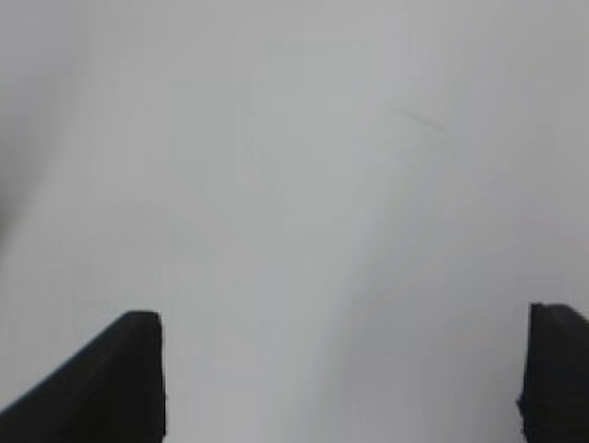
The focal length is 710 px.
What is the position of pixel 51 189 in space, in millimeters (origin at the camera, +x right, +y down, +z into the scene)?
(-134, -18, 411)

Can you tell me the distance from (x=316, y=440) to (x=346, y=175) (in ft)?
0.479

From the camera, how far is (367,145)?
412mm

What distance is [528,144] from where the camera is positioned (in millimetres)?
408

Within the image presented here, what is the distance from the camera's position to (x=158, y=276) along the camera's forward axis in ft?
1.275

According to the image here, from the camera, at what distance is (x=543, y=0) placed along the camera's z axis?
1.459 ft

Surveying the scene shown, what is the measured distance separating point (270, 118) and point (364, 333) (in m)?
0.139

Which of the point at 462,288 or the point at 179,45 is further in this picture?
the point at 179,45

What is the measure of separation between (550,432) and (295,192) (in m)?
0.304

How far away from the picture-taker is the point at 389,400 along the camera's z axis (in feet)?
1.178

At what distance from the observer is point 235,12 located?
452 millimetres

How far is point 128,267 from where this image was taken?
0.391 m

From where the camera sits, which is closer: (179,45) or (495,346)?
(495,346)

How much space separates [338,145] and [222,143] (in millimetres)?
67

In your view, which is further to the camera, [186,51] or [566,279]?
[186,51]

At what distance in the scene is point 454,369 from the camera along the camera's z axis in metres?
0.363

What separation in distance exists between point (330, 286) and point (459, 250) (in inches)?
2.92

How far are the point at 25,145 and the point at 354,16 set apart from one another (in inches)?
8.29

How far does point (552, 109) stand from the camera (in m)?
0.415

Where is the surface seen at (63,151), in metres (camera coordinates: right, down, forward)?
(-0.131, -0.040, 0.420)

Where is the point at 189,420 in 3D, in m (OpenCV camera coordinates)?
(-0.052, 0.098, 0.361)
